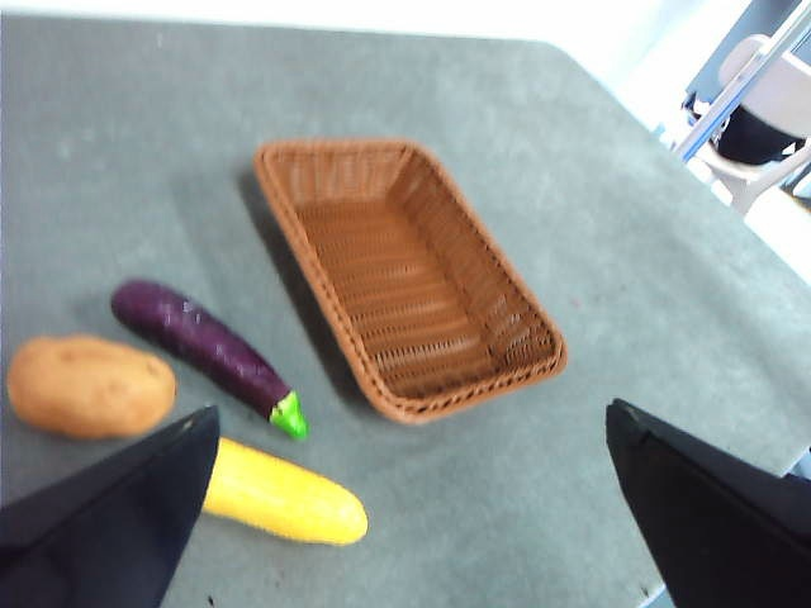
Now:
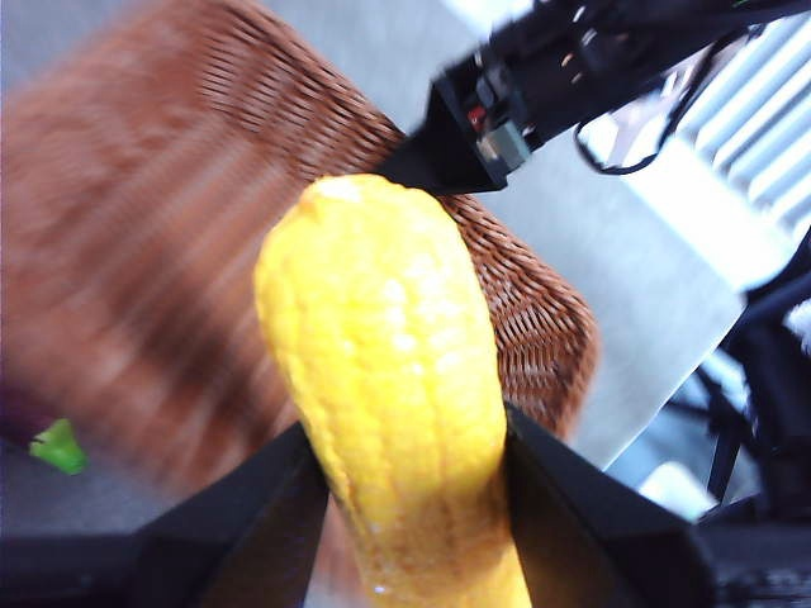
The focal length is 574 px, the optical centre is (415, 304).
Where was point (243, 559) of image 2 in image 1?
on the gripper
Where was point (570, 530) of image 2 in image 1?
on the gripper
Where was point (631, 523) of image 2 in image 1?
on the gripper
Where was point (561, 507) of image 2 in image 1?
on the gripper
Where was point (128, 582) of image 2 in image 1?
on the gripper
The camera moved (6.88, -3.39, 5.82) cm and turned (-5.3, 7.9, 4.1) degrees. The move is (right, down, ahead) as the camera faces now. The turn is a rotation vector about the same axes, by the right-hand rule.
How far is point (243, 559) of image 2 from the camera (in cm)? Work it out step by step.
Match in image 1: it moves with the camera, so can't triangulate
Estimated depth ~ 10.3 cm
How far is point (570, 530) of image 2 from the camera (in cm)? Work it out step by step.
Match in image 1: it moves with the camera, so can't triangulate
Estimated depth ~ 10.8 cm
